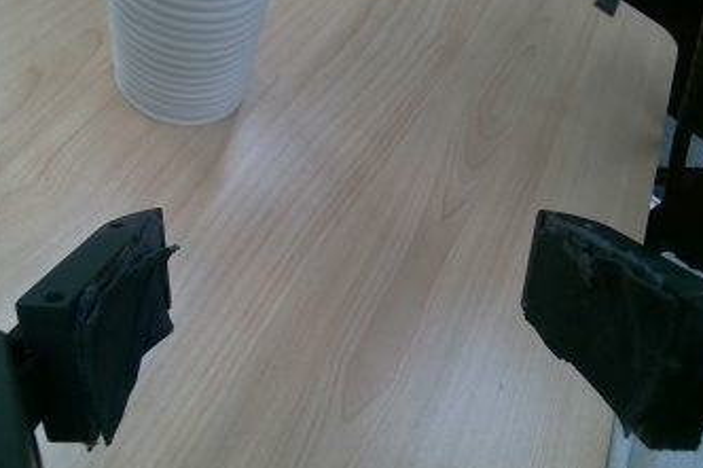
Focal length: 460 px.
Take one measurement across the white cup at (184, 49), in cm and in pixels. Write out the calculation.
Physical size ≈ 6.7 cm
Edge pixels: (113, 49), (255, 49)
Apparent size = 255 − 113 = 142 px
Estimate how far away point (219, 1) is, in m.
0.181
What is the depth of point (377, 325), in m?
0.226
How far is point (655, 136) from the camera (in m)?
0.360
